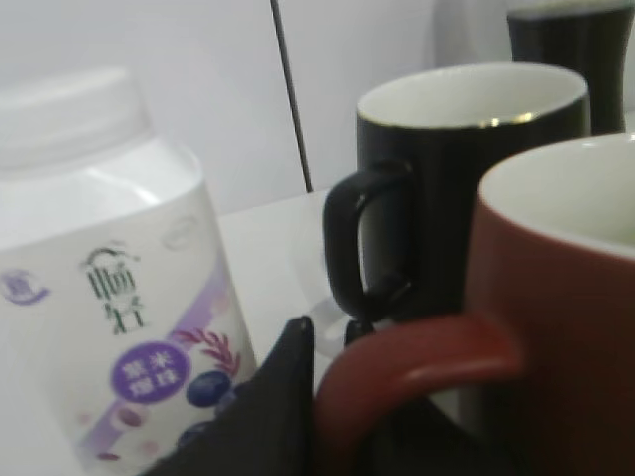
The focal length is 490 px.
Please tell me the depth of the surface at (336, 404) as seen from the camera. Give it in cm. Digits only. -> 7.2
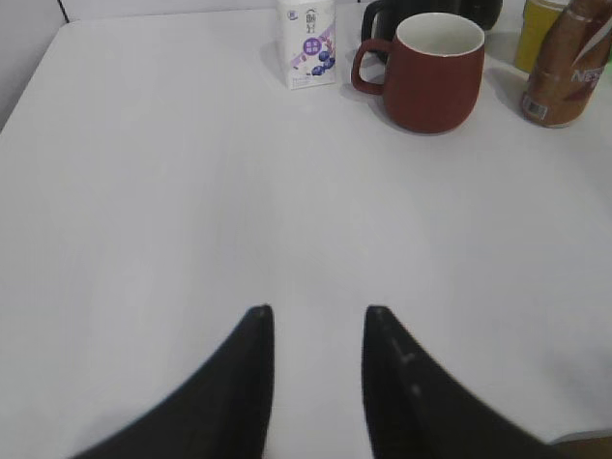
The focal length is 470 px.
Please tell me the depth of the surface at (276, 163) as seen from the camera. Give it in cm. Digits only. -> 43.4
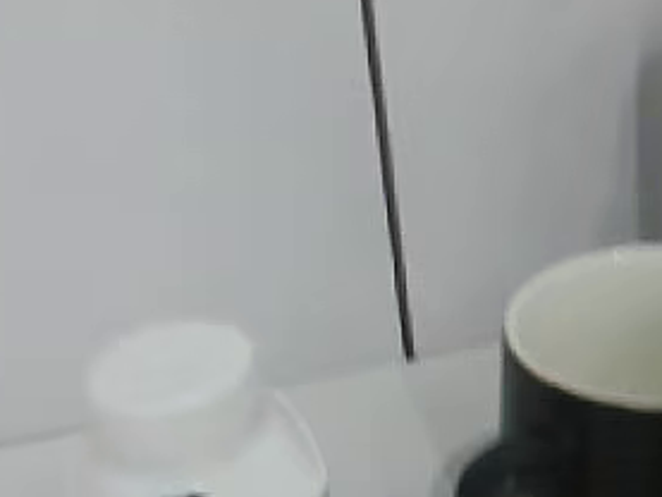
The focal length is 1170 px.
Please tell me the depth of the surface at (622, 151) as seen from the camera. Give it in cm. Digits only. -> 45.6
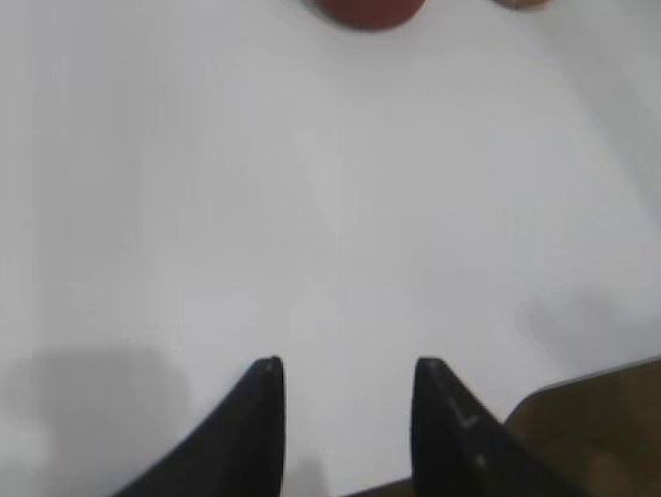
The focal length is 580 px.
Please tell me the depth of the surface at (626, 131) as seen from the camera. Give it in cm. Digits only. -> 38.8
